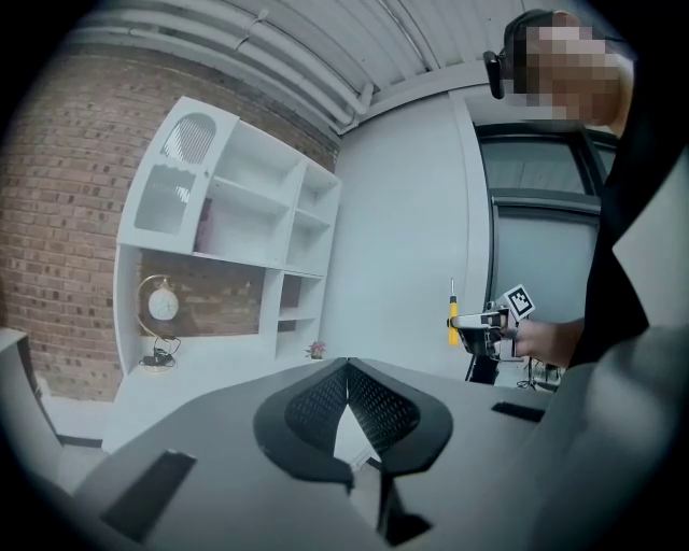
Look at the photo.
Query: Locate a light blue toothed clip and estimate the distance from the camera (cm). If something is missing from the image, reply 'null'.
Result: null
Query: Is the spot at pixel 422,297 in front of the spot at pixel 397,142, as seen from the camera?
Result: yes
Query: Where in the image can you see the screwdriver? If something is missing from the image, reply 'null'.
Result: 453,320
